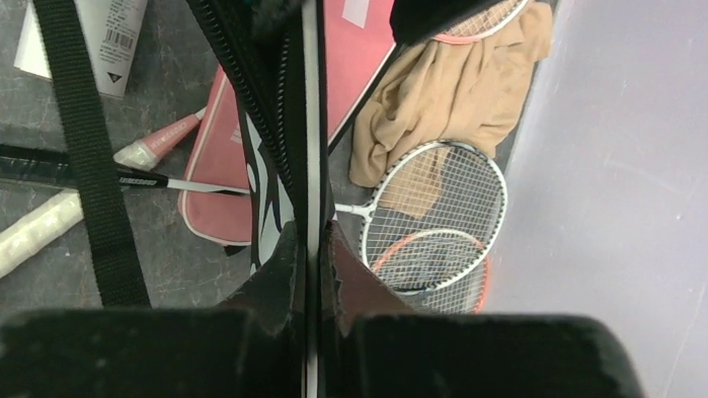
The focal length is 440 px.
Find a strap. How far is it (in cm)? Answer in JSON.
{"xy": [79, 103], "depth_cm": 18.8}
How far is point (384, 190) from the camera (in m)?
0.466
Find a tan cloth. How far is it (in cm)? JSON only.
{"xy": [452, 91], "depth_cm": 46.1}
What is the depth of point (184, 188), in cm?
34.4
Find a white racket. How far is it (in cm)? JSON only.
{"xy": [434, 210], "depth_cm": 52.4}
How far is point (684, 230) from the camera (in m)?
0.463
